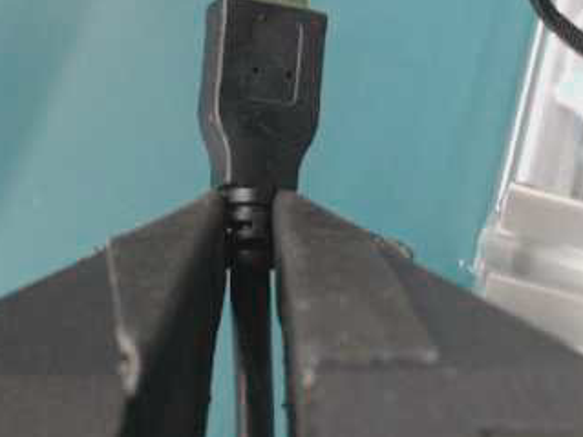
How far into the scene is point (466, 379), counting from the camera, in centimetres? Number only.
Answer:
8.7
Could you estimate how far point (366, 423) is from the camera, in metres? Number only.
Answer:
0.081
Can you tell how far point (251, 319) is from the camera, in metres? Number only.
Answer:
0.143
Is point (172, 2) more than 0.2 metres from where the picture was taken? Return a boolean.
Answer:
true
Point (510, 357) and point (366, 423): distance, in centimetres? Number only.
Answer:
1.6
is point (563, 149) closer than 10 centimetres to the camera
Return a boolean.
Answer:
false
